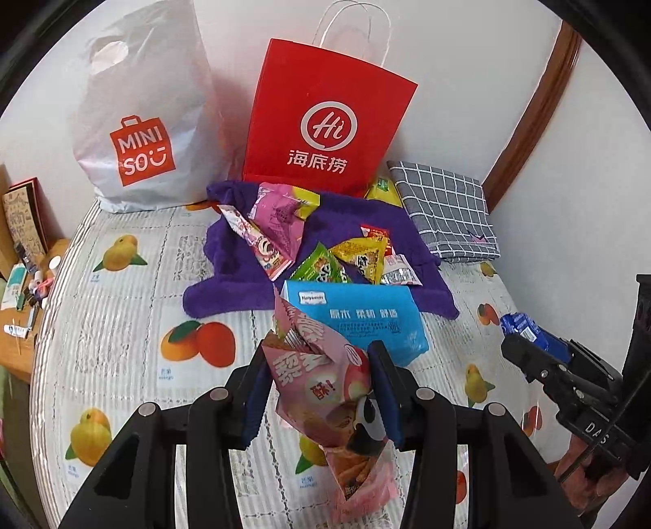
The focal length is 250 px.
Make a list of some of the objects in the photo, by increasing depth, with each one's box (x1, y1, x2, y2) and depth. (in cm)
1. blue tissue pack: [281, 281, 429, 367], 24.7 cm
2. purple towel: [183, 181, 459, 319], 25.8 cm
3. green snack packet: [289, 243, 350, 283], 28.4 cm
4. red paper bag: [243, 39, 417, 196], 30.4 cm
5. yellow snack packet: [293, 186, 320, 220], 31.0 cm
6. yellow snack packet: [330, 237, 389, 284], 33.1 cm
7. yellow snack packet: [365, 177, 403, 208], 46.2 cm
8. gray checkered cloth: [387, 161, 500, 262], 51.4 cm

